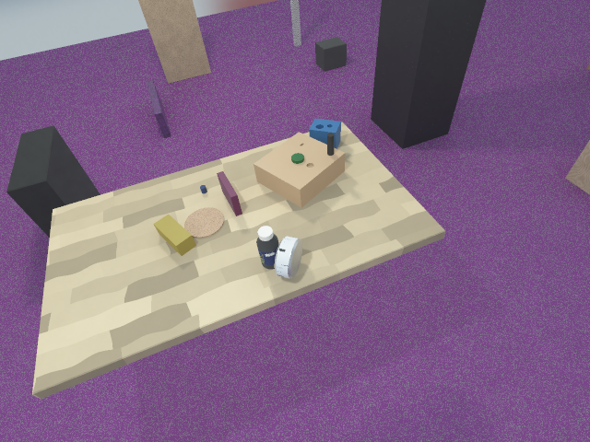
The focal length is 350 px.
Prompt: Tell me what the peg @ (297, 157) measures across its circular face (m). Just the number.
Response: 0.034

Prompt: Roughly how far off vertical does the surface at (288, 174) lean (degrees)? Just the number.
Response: 90

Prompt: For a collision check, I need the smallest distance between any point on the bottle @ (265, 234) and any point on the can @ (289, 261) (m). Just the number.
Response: 0.008

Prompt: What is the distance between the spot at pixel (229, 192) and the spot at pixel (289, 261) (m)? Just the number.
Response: 0.263

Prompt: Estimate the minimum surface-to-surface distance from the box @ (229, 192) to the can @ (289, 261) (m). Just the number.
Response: 0.178

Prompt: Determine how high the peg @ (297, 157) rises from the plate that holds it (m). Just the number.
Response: 0.009

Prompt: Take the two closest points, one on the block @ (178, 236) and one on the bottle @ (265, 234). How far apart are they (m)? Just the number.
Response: 0.167

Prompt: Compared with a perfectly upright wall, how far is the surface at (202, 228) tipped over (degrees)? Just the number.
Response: 90

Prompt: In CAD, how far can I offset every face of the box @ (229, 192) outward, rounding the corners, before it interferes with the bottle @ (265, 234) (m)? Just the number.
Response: 0.147

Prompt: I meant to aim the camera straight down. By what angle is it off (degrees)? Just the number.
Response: 42

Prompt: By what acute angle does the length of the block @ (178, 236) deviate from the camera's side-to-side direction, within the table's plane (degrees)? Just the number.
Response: 45

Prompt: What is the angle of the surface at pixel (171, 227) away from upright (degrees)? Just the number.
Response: 90

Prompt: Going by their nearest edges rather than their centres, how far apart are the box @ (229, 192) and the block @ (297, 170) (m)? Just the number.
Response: 0.080

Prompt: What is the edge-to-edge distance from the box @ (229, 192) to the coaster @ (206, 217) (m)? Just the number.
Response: 0.027

